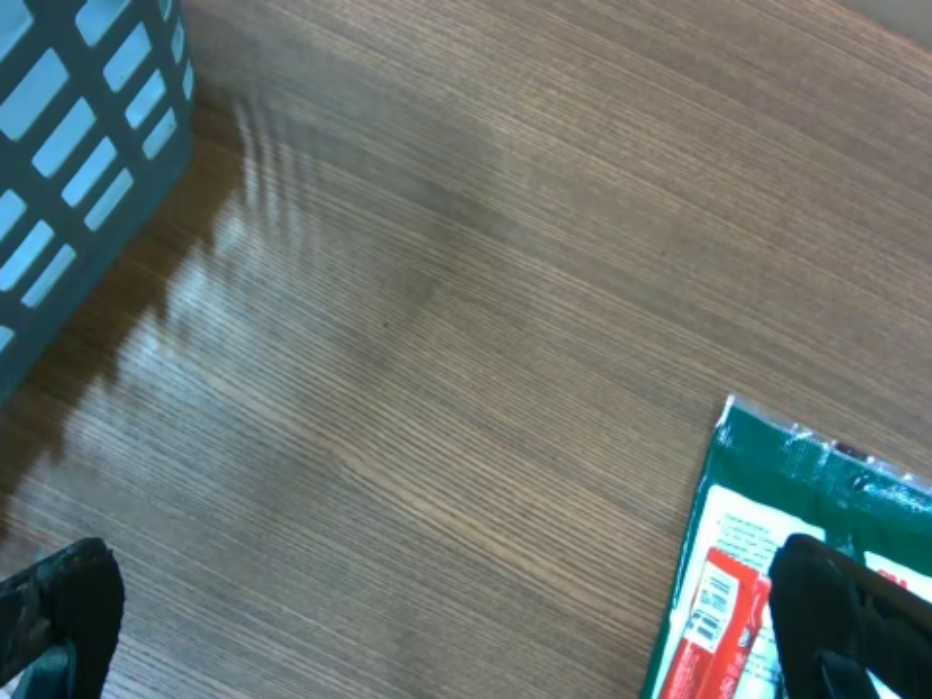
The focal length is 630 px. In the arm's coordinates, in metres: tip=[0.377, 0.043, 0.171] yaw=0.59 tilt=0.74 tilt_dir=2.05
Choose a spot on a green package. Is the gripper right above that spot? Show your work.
Green package: at (857, 503)
Going straight down, the gripper lands at: (401, 547)
Gap right in the picture ≈ 0.214 m
Gap up in the picture ≈ 0.021 m
Picture right, in the arm's axes = (cos(yaw), sin(yaw)) = (cos(0.59), sin(0.59)) = (0.831, 0.556)
Picture up, in the arm's axes = (-sin(yaw), cos(yaw)) = (-0.556, 0.831)
Move = gap right × picture right + gap up × picture up = 0.214 × (0.831, 0.556) + 0.021 × (-0.556, 0.831) = (0.166, 0.136) m
Goal = tip + move = (0.377, 0.043) + (0.166, 0.136) = (0.543, 0.179) m
Length of the move = √(0.166² + 0.136²) = 0.215 m
Lined up (within 0.02 m)? 0.215 ≥ 0.02, so no
